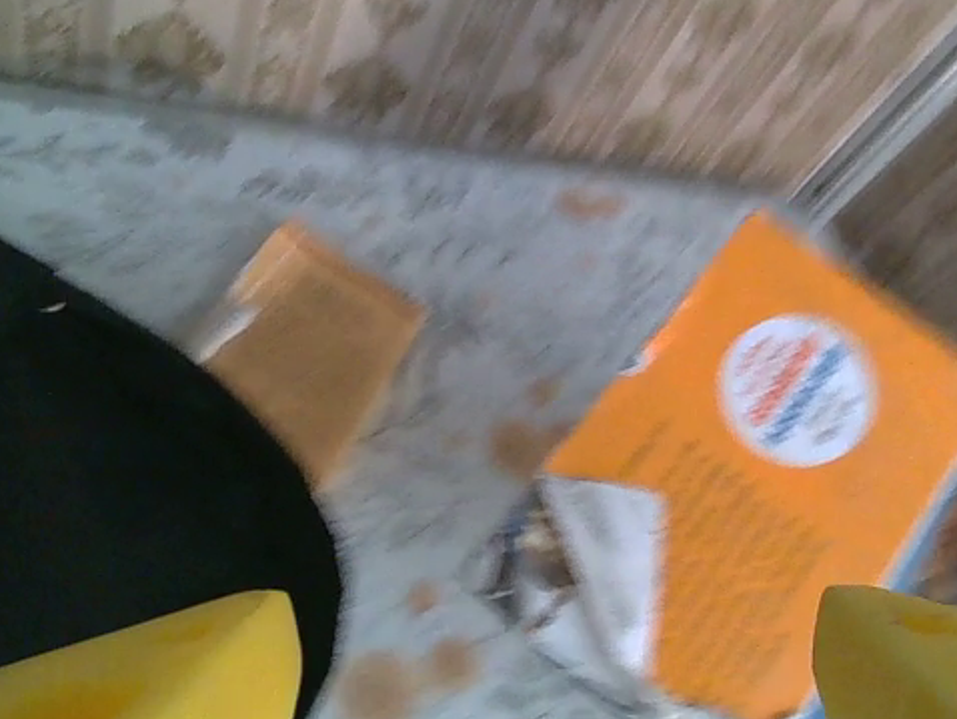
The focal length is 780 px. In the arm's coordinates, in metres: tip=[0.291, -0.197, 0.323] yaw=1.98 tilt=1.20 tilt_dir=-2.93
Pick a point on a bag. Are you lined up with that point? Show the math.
Bag: pixel (57, 497)
Spot straight below the gripper: below the image
Gap right in the image ≈ -0.094 m
Gap up in the image ≈ 0.110 m
Image right, in the arm's axes = (cos(yaw), sin(yaw)) = (cos(1.98), sin(1.98)) = (-0.398, 0.917)
Image up, in the arm's axes = (-sin(yaw), cos(yaw)) = (-0.917, -0.398)
Move = gap right * image right + gap up * image up = -0.094 * (-0.398, 0.917) + 0.110 * (-0.917, -0.398) = (-0.063, -0.130) m
Target = tip + move = (0.291, -0.197) + (-0.063, -0.130) = (0.228, -0.327) m
Length of the move = sqrt((-0.063)^2 + (-0.130)^2) = 0.144 m
Lined up (within 0.02 m)? 0.144 >= 0.02, so no
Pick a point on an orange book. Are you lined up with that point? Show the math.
Orange book: pixel (795, 459)
Spot straight below the gripper: below the image
Gap right in the image ≈ 0.121 m
Gap up in the image ≈ 0.093 m
Image right, in the arm's axes = (cos(yaw), sin(yaw)) = (cos(1.98), sin(1.98)) = (-0.398, 0.917)
Image up, in the arm's axes = (-sin(yaw), cos(yaw)) = (-0.917, -0.398)
Move = gap right * image right + gap up * image up = 0.121 * (-0.398, 0.917) + 0.093 * (-0.917, -0.398) = (-0.133, 0.074) m
Target = tip + move = (0.291, -0.197) + (-0.133, 0.074) = (0.158, -0.123) m
Length of the move = sqrt((-0.133)^2 + 0.074^2) = 0.152 m
Lined up (within 0.02 m)? 0.152 >= 0.02, so no
